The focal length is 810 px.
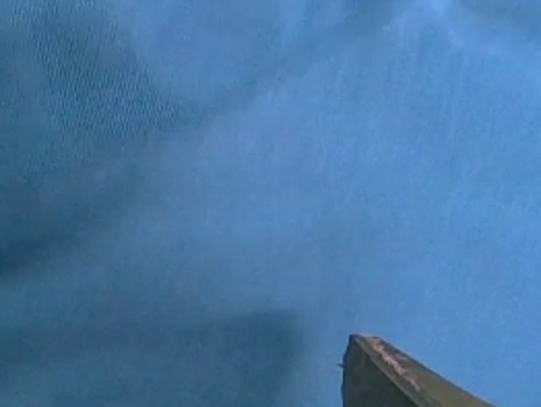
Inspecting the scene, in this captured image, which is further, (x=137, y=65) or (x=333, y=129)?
(x=333, y=129)

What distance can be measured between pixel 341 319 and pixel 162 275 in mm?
41

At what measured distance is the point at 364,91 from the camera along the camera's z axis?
0.17 metres

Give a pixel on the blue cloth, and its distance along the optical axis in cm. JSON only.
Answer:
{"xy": [118, 172], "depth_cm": 14.8}

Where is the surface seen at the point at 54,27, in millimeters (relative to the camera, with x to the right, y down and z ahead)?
(-36, -30, 135)

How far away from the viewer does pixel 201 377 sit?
161 mm

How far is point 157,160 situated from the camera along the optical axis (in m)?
0.15

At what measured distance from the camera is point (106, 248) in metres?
0.15

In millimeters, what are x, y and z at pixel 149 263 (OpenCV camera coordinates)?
(-23, 11, 151)

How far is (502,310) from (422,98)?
0.05m

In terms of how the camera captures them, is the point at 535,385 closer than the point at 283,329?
No

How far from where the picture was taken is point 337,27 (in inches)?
6.37

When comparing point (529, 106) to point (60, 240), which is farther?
point (529, 106)

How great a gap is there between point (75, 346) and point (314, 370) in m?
0.05

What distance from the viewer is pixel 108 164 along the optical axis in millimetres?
146

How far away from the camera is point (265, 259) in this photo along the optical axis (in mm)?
161

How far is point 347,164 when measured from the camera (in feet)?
0.54

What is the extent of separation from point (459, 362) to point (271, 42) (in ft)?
0.27
